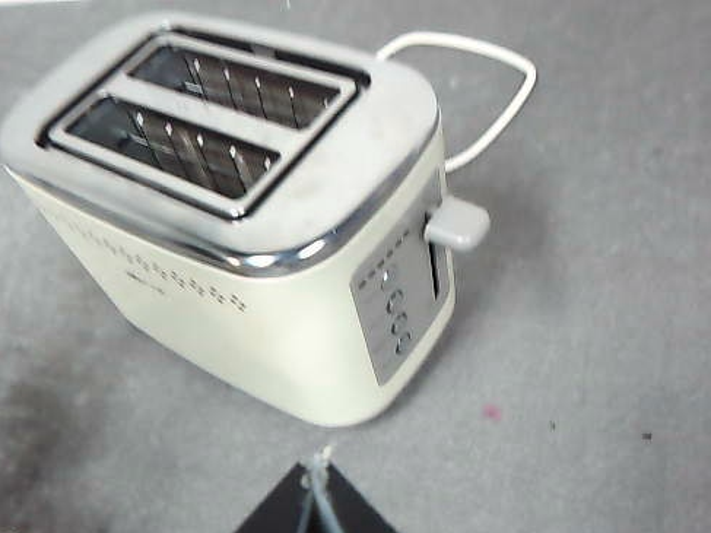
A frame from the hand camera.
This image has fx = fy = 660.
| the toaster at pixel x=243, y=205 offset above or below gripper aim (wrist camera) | up 2.3 cm |
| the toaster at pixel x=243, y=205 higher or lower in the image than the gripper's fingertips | higher |
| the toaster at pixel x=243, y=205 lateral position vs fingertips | left 3.9 cm |
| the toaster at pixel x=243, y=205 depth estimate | 31.1 cm |
